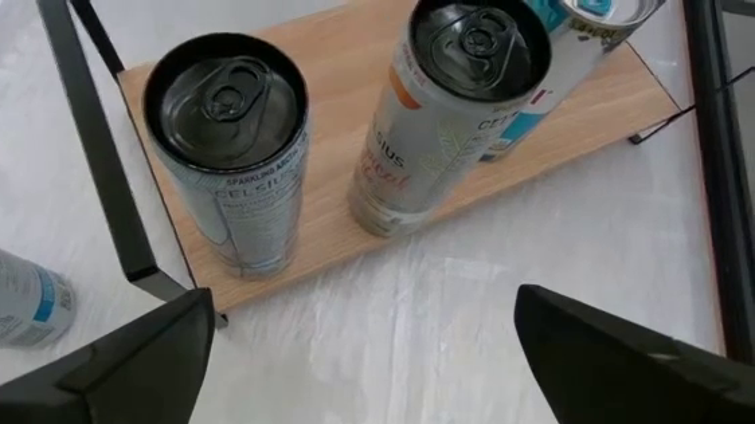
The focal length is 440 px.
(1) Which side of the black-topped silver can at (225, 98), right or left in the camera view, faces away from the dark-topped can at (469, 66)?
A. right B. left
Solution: B.
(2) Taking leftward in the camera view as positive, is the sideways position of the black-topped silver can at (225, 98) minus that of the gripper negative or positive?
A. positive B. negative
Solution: A.
